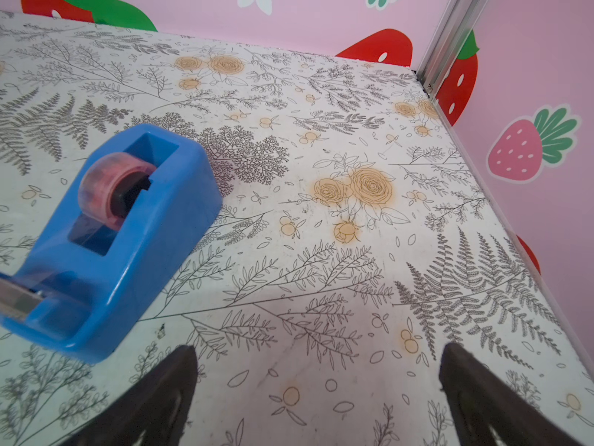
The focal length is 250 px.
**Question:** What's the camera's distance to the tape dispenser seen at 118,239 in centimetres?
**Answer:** 13.2 centimeters.

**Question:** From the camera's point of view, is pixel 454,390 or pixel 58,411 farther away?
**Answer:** Pixel 58,411.

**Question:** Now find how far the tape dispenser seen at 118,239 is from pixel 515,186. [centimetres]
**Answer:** 36.6 centimeters.

